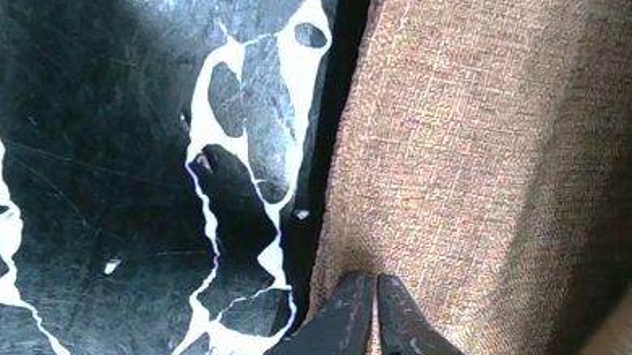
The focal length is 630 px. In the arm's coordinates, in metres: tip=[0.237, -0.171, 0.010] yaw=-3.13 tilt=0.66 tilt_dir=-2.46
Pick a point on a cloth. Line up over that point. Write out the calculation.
Cloth: at (511, 174)
Spot straight below the gripper: (370, 290)
Error right in the picture ~ 0.039 m
Error up in the picture ~ 0.023 m
Picture right, in the arm's axes = (cos(yaw), sin(yaw)) = (cos(-3.13), sin(-3.13)) = (-1.000, -0.012)
Picture up, in the arm's axes = (-sin(yaw), cos(yaw)) = (0.012, -1.000)
Move = error right * picture right + error up * picture up = 0.039 * (-1.000, -0.012) + 0.023 * (0.012, -1.000) = (-0.039, -0.023) m
Goal = tip + move = (0.237, -0.171) + (-0.039, -0.023) = (0.198, -0.194) m
Distance to move = sqrt((-0.039)**2 + (-0.023)**2) = 0.045 m
Lined up to begin with (within 0.02 m)? 0.045 >= 0.02, so no
